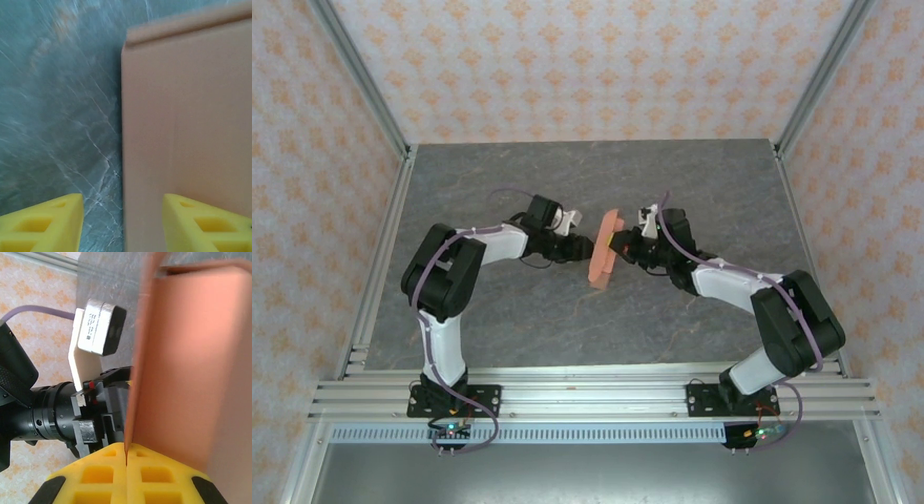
How far off is pixel x=140, y=214 from whoever took this picture? A rough figure will do. Say it as you would aloud. -> Eleven centimetres.
From this vantage point, how far off is pixel x=0, y=195? A rough figure will do. Say it as you would aloud. -> Eight centimetres.
What's the distance from my viewpoint to the paper box near x=206, y=115? A rough figure will do. Say it as you would aloud. -> Eight centimetres.
need distance pixel x=238, y=222 to the paper box near x=206, y=115
A rough figure will do. Say it as you would aloud. -> Four centimetres.
between pixel x=238, y=222 and pixel x=159, y=188 which is further from camera -> Pixel x=159, y=188.
what is distance of pixel x=72, y=71 to the camera
A rough figure will do. Say it as you would aloud. -> Ten centimetres.
How much distance separates the camera from pixel x=56, y=64? A rough figure will do. Say it as you would aloud. -> Nine centimetres.
